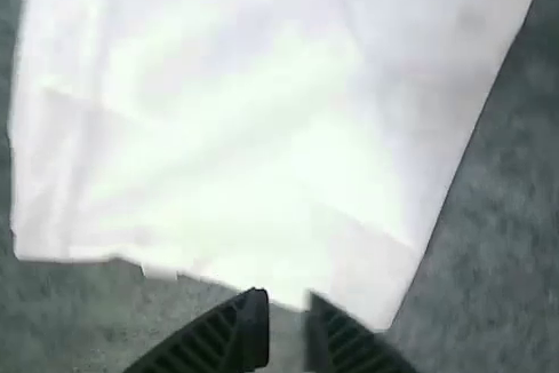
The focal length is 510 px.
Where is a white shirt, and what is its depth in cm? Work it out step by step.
Position in the image: (256, 128)
Opposite edges: (13, 62), (463, 151)
Apparent size = √((463 − 13)² + (151 − 62)²) = 459 px
True size ≈ 18.8 cm
Depth = focal length × true size ÷ apparent size = 510 × 18.8 ÷ 459 = 20.9 cm
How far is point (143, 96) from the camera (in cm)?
21.2
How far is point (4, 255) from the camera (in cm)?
23.7
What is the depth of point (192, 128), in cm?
21.6
